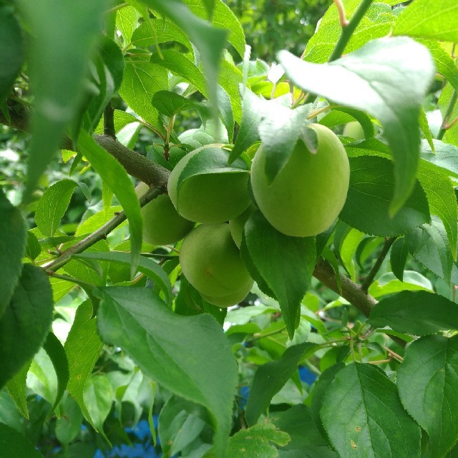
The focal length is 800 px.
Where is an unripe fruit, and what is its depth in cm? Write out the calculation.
Pixel: (304, 186)
Edges: (271, 223), (341, 144)
Size in pixels = √((341 - 271)² + (223 - 144)²) = 106 px
Real size ≈ 3.8 cm
Depth = focal length · real size / size in pixels = 800 · 3.8 / 106 = 28.7 cm
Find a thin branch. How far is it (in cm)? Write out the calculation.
Pixel: (97, 233)
Edges: (44, 269), (162, 190)
Size in pixels = √((162 - 44)² + (269 - 190)²) = 142 px
Real size ≈ 5.9 cm
Depth = focal length · real size / size in pixels = 800 · 5.9 / 142 = 33.2 cm
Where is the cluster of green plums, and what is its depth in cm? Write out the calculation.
Pixel: (232, 205)
Edges: (148, 242), (347, 162)
Size in pixels = √((347 - 148)² + (242 - 162)²) = 214 px
Real size ≈ 8.6 cm
Depth = focal length · real size / size in pixels = 800 · 8.6 / 214 = 32.1 cm
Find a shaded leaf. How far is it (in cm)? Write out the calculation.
Pixel: (377, 94)
Edges: (346, 56), (417, 163)
Size in pixels = √((417 - 346)² + (163 - 56)²) = 128 px
Real size ≈ 3.7 cm
Depth = focal length · real size / size in pixels = 800 · 3.7 / 128 = 23.1 cm
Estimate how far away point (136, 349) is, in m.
0.255
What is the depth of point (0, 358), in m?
0.254
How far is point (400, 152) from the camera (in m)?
0.215
